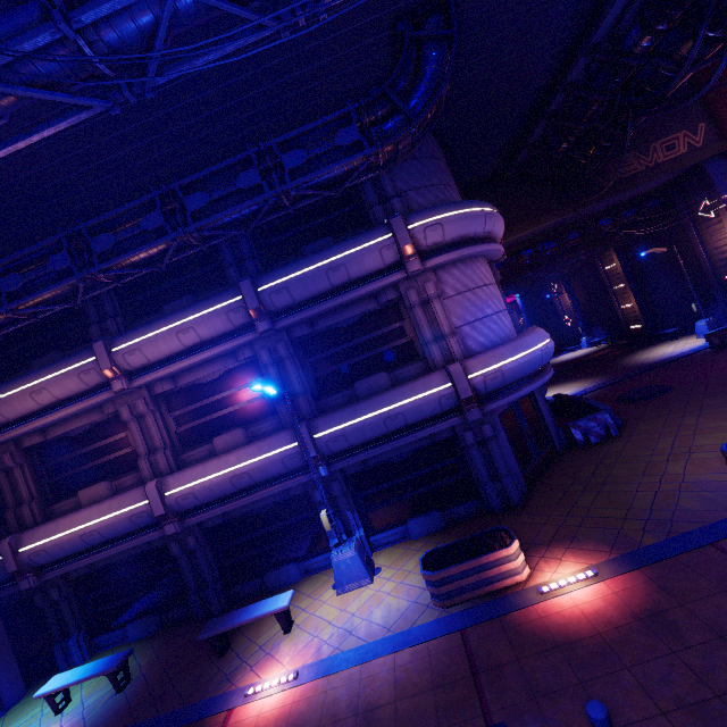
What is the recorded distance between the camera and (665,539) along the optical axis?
7.44m

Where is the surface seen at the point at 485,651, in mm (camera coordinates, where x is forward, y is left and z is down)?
(6484, -2178, 5137)

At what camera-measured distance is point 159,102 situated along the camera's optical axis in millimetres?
8102

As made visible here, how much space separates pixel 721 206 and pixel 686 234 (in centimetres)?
363

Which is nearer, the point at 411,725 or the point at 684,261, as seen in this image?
the point at 411,725

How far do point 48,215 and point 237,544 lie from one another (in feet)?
37.1

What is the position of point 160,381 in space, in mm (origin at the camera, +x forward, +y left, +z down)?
(12055, 6724, 584)

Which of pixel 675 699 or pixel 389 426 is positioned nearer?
pixel 675 699

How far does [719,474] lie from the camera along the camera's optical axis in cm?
880

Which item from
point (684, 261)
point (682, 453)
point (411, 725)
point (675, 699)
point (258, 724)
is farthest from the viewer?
point (684, 261)

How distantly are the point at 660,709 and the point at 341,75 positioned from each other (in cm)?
1337

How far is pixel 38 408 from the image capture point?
1163 centimetres

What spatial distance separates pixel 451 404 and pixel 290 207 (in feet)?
22.9

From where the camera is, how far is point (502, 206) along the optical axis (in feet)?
62.9

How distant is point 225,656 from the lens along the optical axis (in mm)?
9289

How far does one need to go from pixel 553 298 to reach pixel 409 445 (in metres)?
34.8

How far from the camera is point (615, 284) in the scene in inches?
1142

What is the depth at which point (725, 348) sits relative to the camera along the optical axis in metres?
18.3

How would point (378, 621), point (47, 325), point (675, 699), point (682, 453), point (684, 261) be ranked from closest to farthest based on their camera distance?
point (675, 699) < point (378, 621) < point (682, 453) < point (47, 325) < point (684, 261)

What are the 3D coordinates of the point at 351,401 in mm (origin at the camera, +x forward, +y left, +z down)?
(11703, 384, 1225)

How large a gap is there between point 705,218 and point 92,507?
3127cm

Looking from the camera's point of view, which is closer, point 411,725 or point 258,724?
point 411,725

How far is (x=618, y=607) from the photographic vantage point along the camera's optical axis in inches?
249
